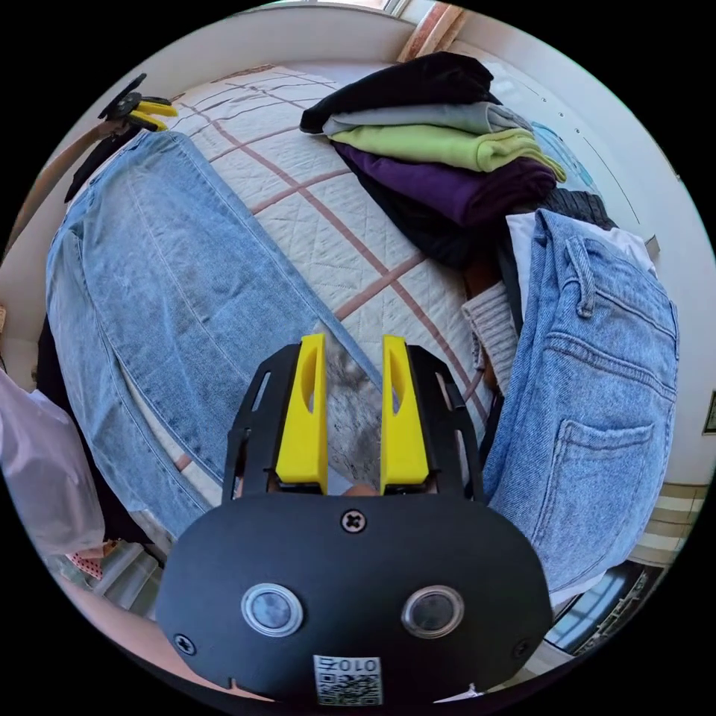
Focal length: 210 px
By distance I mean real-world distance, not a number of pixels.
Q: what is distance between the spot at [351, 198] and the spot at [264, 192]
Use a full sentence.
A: The distance from the spot at [351, 198] to the spot at [264, 192] is 11.9 cm.
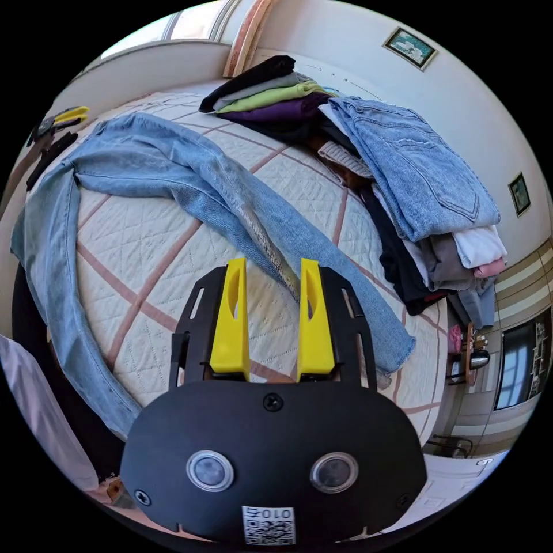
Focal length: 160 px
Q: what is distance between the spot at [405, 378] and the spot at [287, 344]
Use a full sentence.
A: The distance from the spot at [405, 378] to the spot at [287, 344] is 23.2 cm.
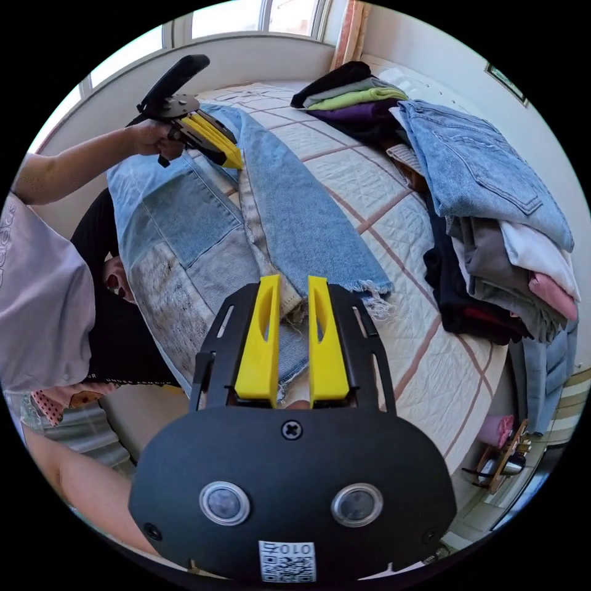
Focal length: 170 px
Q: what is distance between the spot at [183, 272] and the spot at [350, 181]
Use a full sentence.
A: The distance from the spot at [183, 272] to the spot at [350, 181] is 31.5 cm.
